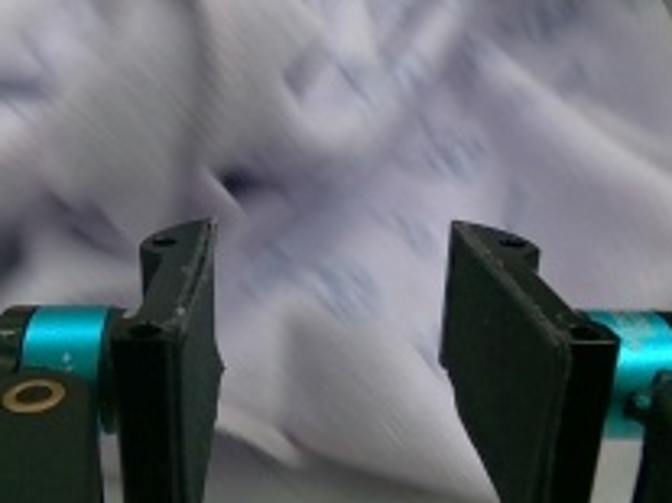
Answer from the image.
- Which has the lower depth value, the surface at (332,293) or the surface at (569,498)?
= surface at (569,498)
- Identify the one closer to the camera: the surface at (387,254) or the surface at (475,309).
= surface at (475,309)
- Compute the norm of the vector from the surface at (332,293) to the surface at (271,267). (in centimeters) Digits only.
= 1.7
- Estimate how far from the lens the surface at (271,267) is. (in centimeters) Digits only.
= 17.7
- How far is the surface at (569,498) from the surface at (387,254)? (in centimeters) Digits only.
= 11.8
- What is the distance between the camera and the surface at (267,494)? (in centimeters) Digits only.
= 14.7
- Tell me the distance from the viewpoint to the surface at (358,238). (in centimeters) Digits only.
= 19.2
